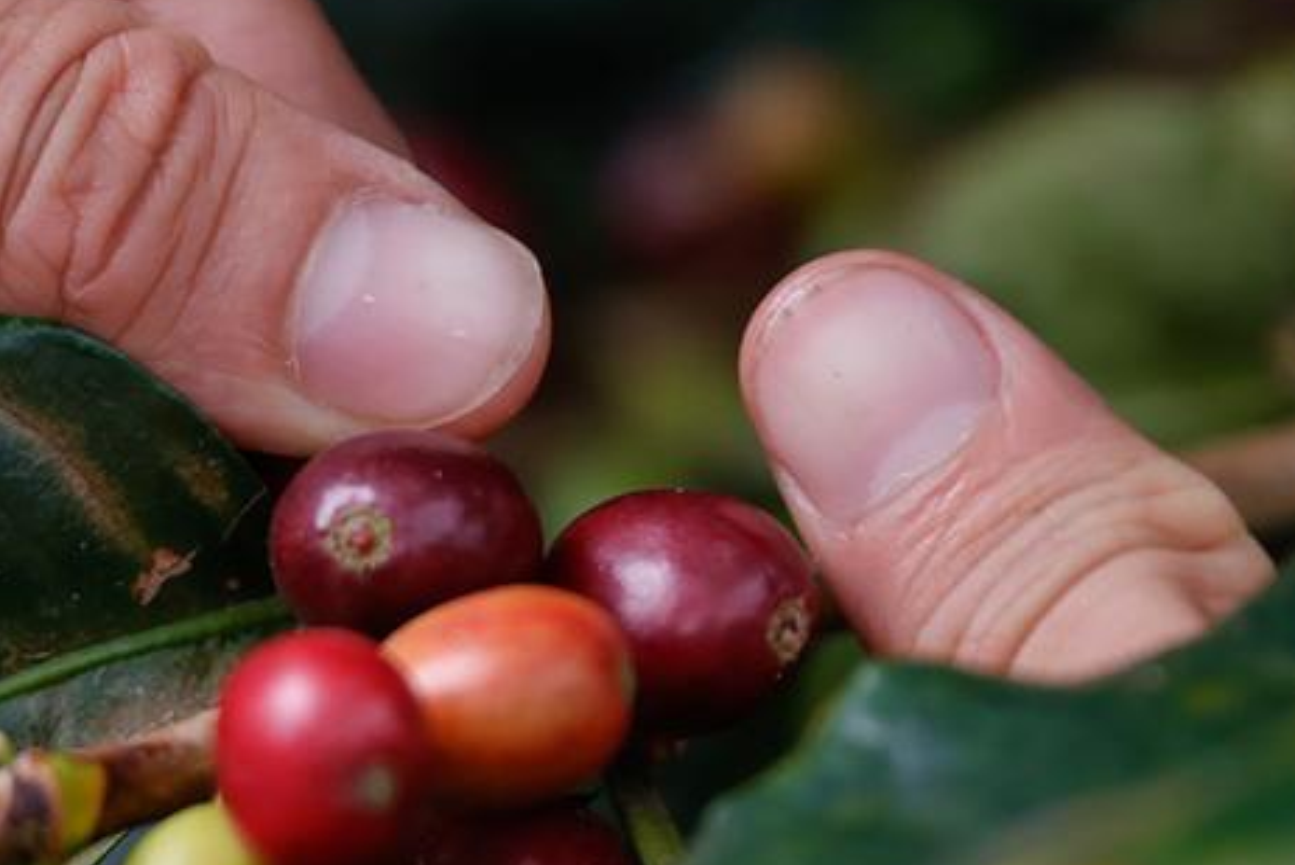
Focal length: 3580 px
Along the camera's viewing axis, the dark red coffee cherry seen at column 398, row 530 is 221mm out.
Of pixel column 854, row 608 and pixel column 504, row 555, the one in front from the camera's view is pixel column 504, row 555.
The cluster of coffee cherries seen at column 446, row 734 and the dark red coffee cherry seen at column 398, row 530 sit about 19mm from each other.
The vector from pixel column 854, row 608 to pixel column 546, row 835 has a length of 48mm.
